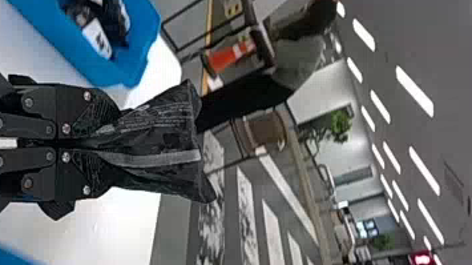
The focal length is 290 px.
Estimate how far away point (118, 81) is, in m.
0.474
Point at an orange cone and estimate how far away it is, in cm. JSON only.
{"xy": [220, 59], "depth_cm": 315.9}
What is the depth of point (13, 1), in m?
0.403
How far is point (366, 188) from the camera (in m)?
6.508
